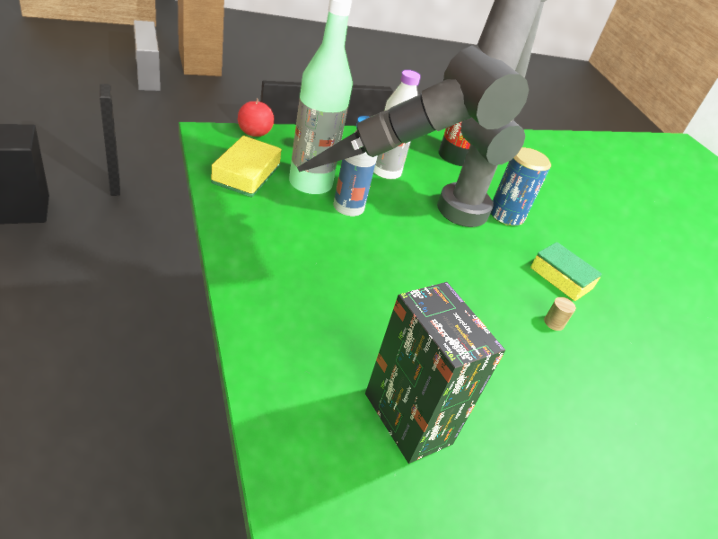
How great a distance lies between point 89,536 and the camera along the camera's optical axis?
127.4 centimetres

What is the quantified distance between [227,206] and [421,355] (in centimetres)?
46.6

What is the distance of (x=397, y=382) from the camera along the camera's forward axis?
60.1 centimetres

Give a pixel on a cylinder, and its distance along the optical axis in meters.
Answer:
(559, 313), 0.802 meters

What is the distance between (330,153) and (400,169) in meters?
0.318

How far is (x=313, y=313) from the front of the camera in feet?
2.473

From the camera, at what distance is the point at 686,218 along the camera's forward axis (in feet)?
3.755

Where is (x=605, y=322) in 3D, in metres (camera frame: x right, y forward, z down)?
(0.370, 0.856, 0.079)

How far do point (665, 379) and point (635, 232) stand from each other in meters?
0.368

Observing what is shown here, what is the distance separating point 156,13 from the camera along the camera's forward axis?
355.7 cm

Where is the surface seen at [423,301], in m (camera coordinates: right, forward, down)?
(0.063, 0.563, 0.031)

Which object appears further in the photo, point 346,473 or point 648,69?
point 648,69

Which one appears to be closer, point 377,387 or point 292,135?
point 377,387

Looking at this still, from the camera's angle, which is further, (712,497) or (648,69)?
(648,69)

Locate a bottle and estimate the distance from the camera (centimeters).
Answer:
(354, 182), 88.9 centimeters

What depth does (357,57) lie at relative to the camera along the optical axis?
12.008 ft

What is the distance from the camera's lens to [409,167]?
1083 mm

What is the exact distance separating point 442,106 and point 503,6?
141 mm

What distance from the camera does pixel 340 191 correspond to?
0.911 metres
